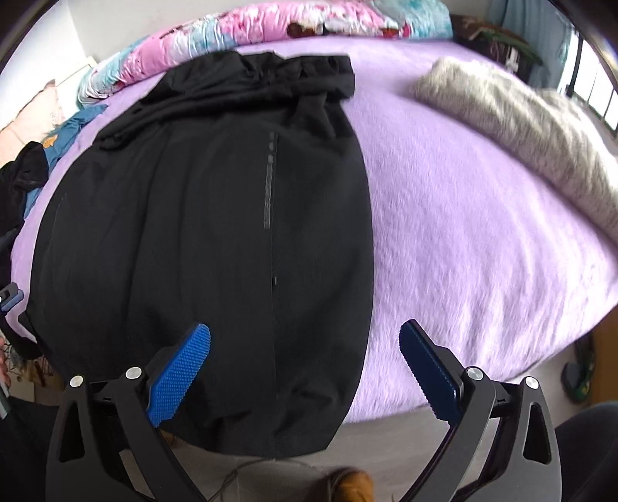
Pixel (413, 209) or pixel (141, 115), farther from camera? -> pixel (141, 115)
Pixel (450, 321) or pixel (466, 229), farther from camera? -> pixel (466, 229)
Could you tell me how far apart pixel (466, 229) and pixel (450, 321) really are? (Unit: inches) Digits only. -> 3.7
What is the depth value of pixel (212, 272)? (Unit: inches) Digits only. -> 5.7
